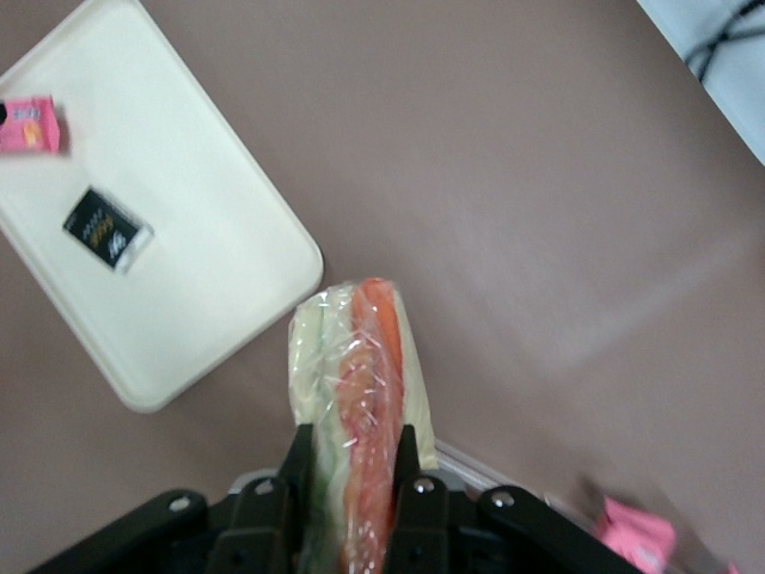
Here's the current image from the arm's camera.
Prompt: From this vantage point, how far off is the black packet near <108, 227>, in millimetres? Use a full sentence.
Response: The range from the camera to the black packet near <108, 227> is 462 mm.

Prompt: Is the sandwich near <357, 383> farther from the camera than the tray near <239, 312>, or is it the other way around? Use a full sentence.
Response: Measured from the camera, the farther of the sandwich near <357, 383> and the tray near <239, 312> is the tray.

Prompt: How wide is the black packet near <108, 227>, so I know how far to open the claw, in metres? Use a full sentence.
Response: Edge to edge, the black packet near <108, 227> spans 0.053 m.

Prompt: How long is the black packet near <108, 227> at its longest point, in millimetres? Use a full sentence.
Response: End to end, the black packet near <108, 227> spans about 75 mm.

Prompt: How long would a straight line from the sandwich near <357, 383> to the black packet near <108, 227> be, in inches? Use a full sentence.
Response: A string stretched from the sandwich near <357, 383> to the black packet near <108, 227> would measure 16.5 in.

